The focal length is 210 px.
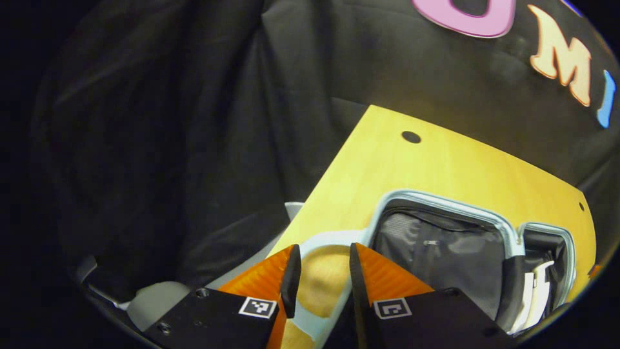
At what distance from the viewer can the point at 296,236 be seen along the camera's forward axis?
26.8 cm

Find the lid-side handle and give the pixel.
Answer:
(321, 240)

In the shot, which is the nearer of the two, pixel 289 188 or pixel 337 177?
pixel 337 177

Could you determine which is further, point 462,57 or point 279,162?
point 279,162

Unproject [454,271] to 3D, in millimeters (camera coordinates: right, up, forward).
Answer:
(175, -143, 185)

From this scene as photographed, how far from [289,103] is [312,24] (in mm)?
312

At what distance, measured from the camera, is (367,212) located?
301mm

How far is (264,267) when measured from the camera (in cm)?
10.9

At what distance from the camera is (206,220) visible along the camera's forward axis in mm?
635

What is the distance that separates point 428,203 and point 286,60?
23.37 inches

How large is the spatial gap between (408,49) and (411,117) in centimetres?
24.3

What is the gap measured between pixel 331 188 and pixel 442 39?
1.689 feet

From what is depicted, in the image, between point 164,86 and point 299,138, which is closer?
point 164,86

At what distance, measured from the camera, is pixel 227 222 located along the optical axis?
2.346 ft

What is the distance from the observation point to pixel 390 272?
0.095m

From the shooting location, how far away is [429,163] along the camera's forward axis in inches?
15.69

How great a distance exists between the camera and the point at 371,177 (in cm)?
36.2

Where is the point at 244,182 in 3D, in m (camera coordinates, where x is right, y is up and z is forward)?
(-0.236, -0.036, 0.720)
